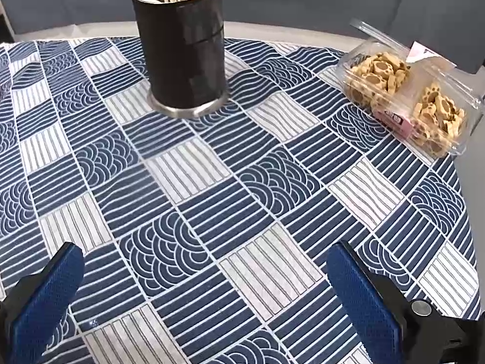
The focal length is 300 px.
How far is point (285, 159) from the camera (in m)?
0.346
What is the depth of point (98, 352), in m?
0.224
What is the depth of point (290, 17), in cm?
51.1
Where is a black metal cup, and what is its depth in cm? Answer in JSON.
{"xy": [181, 36], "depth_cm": 31.3}
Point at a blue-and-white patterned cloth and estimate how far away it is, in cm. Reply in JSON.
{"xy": [206, 337], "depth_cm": 23.2}
